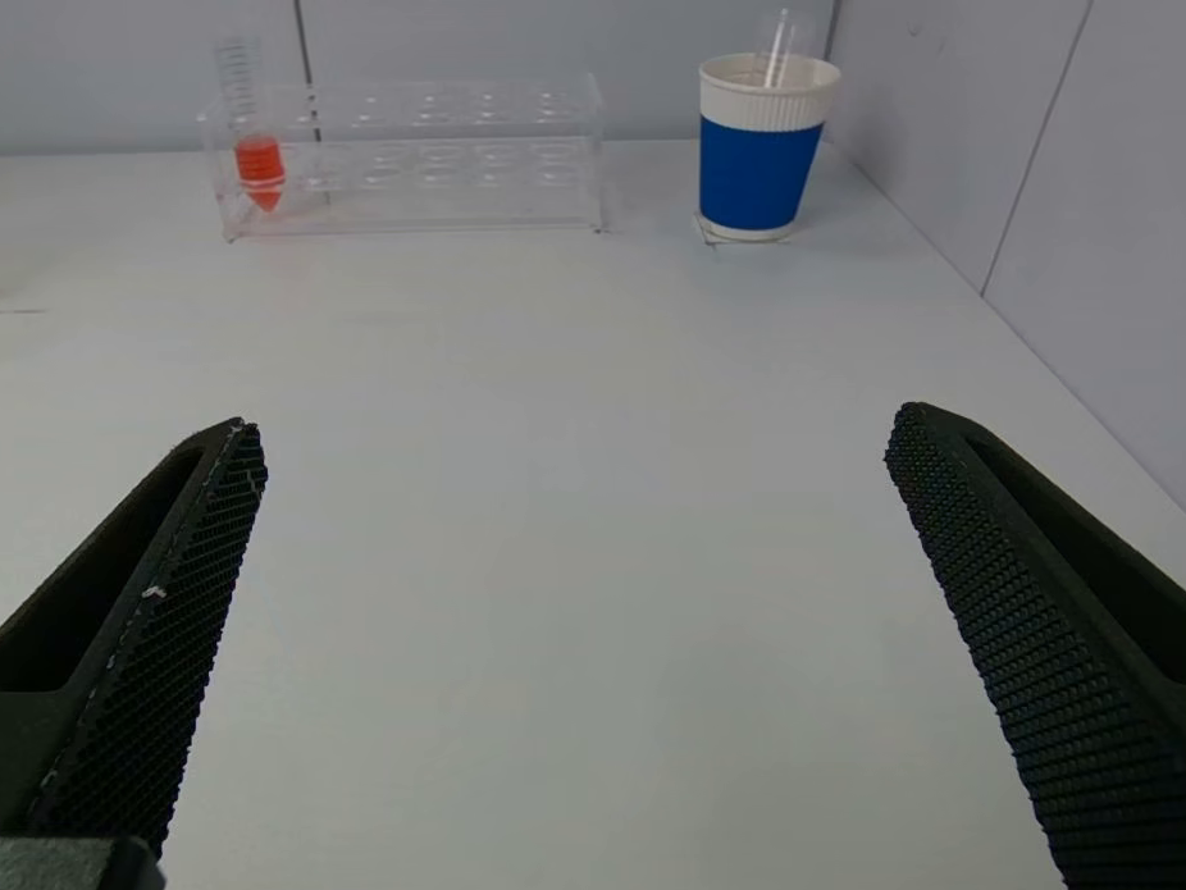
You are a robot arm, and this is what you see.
- Does the blue paper cup near (758, 119) measure wider than 140 mm across? (yes/no)
- no
- How far is the blue paper cup near (758, 119) from where the picture was taken?
- about 450 mm
